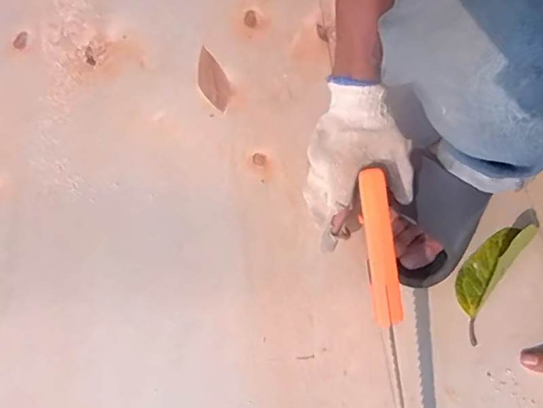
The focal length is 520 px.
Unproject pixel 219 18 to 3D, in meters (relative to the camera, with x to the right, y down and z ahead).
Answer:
(-0.076, -0.271, 0.761)

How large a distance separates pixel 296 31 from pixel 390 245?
0.40m

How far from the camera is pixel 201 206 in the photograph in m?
0.64

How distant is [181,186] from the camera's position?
0.65 m

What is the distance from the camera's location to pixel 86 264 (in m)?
0.62

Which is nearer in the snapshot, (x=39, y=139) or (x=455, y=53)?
(x=455, y=53)

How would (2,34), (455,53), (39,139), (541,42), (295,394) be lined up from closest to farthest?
1. (541,42)
2. (455,53)
3. (295,394)
4. (39,139)
5. (2,34)

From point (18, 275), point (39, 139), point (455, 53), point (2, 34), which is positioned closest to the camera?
point (455, 53)

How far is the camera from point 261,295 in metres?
0.58

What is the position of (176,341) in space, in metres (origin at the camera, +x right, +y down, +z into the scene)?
(-0.102, 0.149, 0.571)

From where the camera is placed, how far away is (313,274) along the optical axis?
0.59m

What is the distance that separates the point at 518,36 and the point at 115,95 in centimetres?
59.9

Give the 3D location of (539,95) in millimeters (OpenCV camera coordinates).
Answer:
(114, -47, 214)

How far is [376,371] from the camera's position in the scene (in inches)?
20.80

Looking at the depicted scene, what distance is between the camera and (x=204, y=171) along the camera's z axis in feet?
2.16

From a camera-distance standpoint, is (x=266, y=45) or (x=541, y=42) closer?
(x=541, y=42)

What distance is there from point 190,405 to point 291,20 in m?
0.53

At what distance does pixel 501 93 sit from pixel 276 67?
52.8 centimetres

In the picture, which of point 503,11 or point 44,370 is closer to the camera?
point 503,11

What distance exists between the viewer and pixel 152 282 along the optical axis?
0.61 meters

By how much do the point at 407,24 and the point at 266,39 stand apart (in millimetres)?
525

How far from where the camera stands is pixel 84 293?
0.60m

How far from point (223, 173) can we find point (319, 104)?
0.16 meters
